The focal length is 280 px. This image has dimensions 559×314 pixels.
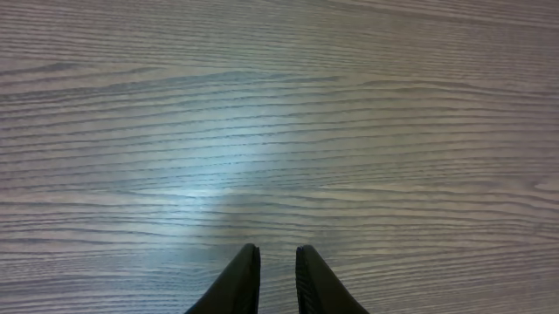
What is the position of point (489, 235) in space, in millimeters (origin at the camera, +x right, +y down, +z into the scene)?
(240, 90, 317)

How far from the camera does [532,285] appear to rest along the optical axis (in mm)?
319

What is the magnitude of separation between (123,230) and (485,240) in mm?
378

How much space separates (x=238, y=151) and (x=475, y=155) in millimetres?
274

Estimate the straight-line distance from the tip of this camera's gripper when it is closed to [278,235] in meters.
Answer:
0.186

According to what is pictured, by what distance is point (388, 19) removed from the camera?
32.9 centimetres

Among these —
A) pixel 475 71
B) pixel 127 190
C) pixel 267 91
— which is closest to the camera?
pixel 127 190

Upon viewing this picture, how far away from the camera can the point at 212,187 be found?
271 millimetres

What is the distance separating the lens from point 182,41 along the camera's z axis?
0.928 feet

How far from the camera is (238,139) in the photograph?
0.921ft

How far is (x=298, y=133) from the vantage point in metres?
0.292

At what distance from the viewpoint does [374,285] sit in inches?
11.27

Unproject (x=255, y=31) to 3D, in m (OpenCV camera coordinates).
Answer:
(-0.023, -0.131, 0.298)

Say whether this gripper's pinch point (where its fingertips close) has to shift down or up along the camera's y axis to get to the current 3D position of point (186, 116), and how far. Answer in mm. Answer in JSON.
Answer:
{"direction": "up", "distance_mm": 73}

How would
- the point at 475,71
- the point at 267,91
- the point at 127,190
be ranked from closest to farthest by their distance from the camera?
1. the point at 127,190
2. the point at 267,91
3. the point at 475,71

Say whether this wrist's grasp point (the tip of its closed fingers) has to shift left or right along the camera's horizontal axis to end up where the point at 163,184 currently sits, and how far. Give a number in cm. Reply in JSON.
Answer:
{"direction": "left", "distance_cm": 10.5}

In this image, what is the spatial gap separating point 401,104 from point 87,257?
13.64 inches

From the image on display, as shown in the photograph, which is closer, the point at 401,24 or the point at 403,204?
the point at 403,204

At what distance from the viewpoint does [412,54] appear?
0.329m

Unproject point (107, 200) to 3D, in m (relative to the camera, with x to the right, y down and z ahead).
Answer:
(-0.152, 0.040, 0.253)

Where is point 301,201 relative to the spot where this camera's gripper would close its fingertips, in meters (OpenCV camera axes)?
(0.025, 0.011, 0.189)

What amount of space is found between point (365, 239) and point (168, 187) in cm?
20.3

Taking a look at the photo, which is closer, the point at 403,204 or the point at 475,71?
the point at 403,204

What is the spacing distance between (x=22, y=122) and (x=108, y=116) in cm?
7.1

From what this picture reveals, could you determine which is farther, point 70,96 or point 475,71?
point 475,71

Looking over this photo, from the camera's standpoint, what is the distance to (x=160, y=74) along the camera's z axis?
275 mm

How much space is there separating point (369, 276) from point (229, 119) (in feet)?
0.695
